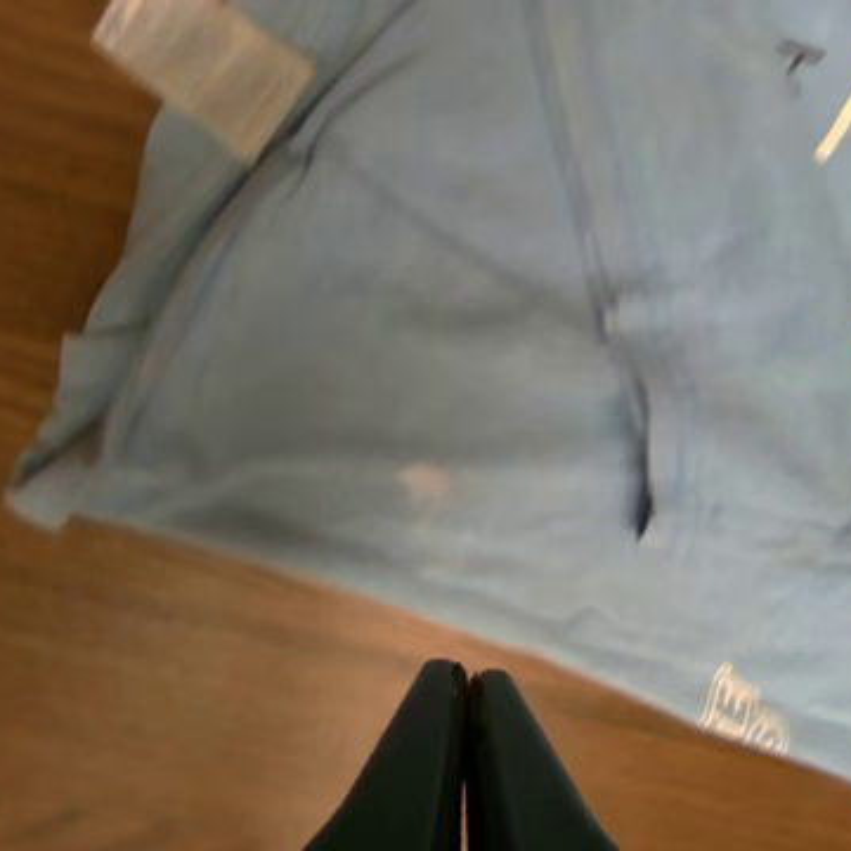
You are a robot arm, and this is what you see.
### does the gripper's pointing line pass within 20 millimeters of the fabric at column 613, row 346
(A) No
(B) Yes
(A) No

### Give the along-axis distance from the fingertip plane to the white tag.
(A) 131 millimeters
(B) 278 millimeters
(A) 131 millimeters

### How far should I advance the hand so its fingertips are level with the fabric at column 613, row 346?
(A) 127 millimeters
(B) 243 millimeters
(A) 127 millimeters

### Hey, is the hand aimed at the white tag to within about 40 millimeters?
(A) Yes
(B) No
(B) No

